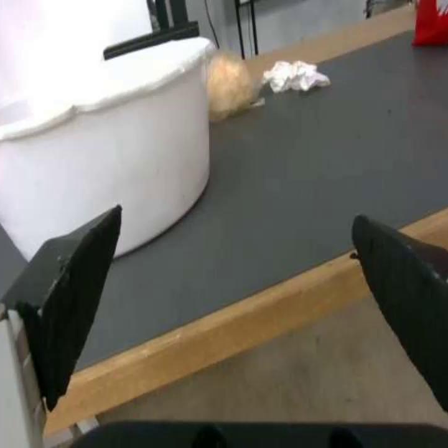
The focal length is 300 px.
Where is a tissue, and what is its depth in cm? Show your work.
Position in the image: (298, 75)
Edges: (263, 77), (324, 74)
Span in the image = sqrt((324 - 263)^2 + (77 - 74)^2) = 61 px
Actual span ≈ 8.9 cm
Depth = focal length * actual span / span in the image = 300 * 8.9 / 61 = 43.8 cm
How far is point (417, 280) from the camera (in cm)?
8.8
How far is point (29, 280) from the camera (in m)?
0.083
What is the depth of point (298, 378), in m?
1.027
